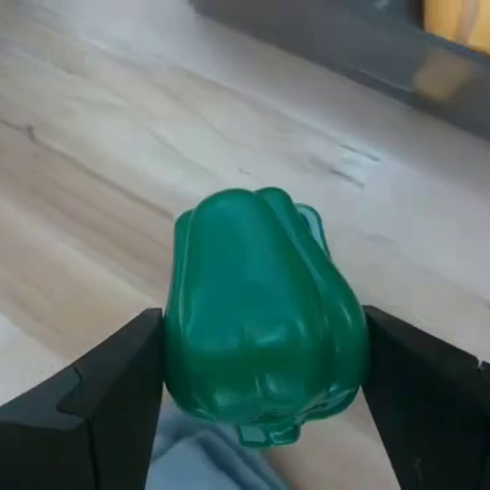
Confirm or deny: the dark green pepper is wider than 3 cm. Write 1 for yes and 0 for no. 1
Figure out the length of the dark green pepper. 5.7 cm.
